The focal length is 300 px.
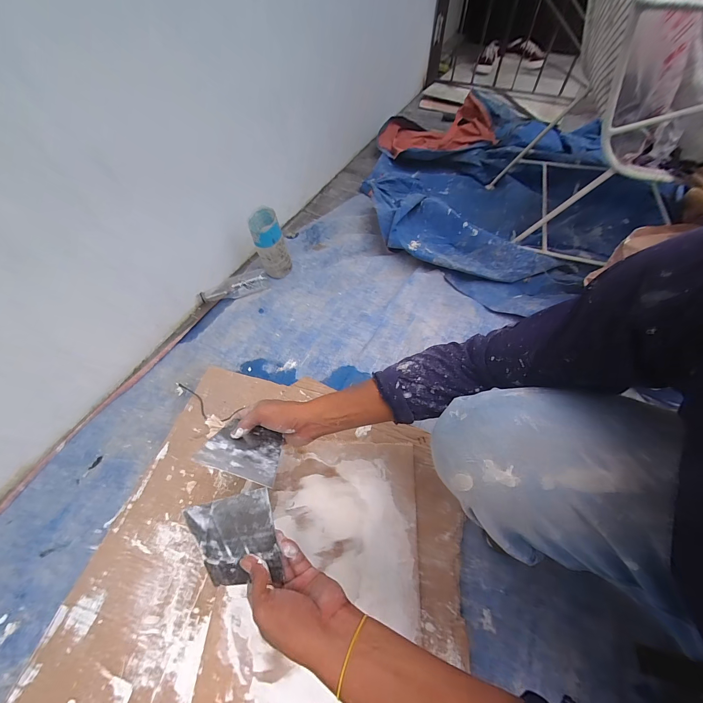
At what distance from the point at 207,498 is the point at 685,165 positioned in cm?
108.2

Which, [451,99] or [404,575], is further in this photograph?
[451,99]

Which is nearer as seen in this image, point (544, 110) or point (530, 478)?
point (530, 478)

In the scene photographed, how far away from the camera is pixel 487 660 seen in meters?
0.456

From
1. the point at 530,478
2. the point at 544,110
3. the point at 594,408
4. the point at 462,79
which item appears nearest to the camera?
the point at 530,478

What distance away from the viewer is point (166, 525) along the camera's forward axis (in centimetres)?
54.9

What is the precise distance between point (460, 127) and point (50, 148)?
1191mm

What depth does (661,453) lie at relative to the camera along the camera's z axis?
254mm

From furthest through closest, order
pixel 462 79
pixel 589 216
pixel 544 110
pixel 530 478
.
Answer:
1. pixel 462 79
2. pixel 544 110
3. pixel 589 216
4. pixel 530 478

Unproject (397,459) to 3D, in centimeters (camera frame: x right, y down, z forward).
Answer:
(9.1, 21.2, 59.7)

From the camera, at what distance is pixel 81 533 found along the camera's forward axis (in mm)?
548

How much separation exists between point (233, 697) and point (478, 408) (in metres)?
0.539

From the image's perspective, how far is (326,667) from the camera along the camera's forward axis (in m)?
0.253

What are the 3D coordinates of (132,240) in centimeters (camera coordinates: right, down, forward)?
(-45.7, -23.2, 63.1)

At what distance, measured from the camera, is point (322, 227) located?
3.215 ft

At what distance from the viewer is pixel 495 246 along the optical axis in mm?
780

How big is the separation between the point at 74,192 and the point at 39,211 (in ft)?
0.205

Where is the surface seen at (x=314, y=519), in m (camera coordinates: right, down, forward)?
(-0.067, 0.301, 0.543)

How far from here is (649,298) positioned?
7.99 inches

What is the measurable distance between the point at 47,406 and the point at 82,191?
408 mm

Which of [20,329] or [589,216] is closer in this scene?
[20,329]

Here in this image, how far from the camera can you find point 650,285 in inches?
8.10

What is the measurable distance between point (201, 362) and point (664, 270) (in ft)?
2.583
